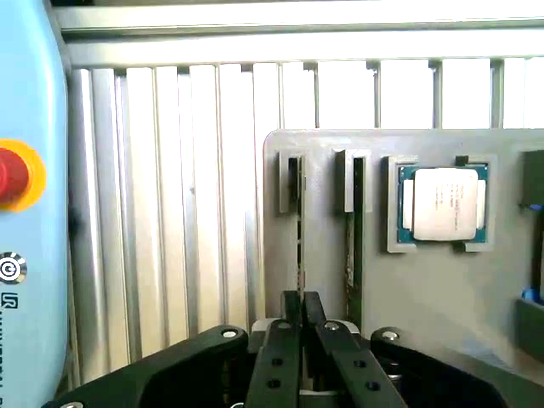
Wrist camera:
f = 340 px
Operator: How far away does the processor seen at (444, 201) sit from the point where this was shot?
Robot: Around 191 mm.
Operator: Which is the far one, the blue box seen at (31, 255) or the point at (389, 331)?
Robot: The blue box seen at (31, 255).
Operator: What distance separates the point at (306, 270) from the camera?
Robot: Around 208 mm.
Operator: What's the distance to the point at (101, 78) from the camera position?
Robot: Around 211 mm.
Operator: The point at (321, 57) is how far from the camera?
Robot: Around 209 mm.
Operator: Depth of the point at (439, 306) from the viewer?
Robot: Around 209 mm.
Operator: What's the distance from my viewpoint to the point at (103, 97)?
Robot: Around 213 mm.
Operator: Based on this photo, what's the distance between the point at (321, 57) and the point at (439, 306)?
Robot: Around 173 mm.
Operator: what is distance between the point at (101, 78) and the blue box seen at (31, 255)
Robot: Around 115 mm.
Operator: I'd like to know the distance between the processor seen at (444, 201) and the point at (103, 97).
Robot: Around 218 mm.
